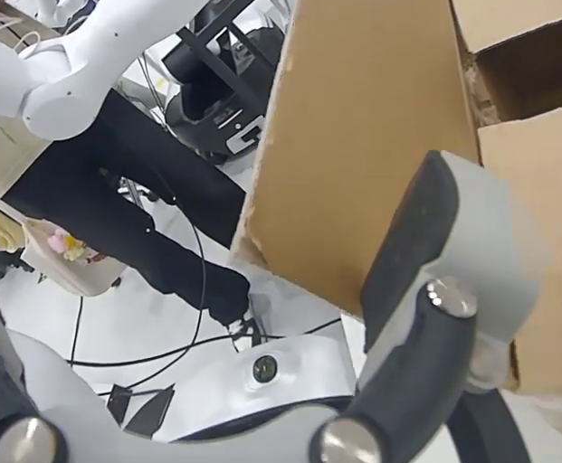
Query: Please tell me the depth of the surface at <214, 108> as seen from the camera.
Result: About 138.6 centimetres.
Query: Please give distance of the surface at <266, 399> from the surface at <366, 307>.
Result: About 72.6 centimetres.
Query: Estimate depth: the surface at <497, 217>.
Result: About 8.8 centimetres.
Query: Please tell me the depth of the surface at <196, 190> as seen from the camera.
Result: About 103.3 centimetres.
